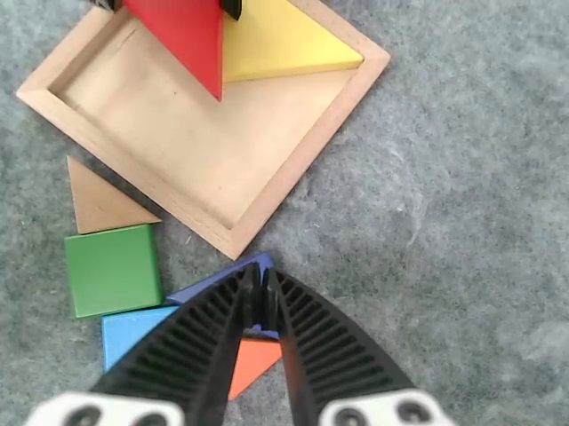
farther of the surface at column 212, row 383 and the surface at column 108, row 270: the surface at column 108, row 270
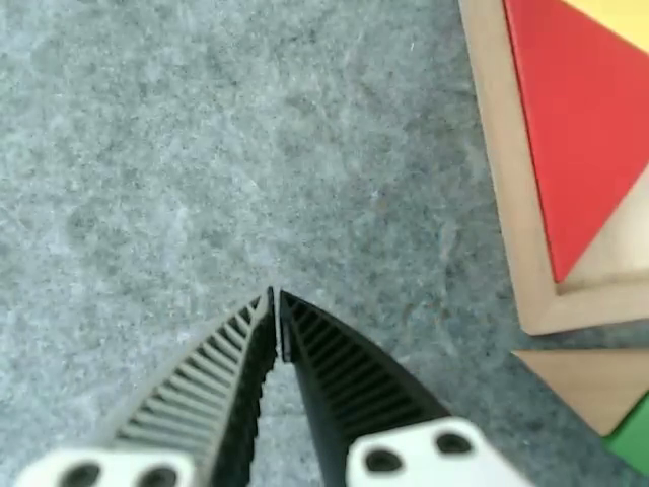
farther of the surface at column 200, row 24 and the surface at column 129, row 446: the surface at column 200, row 24
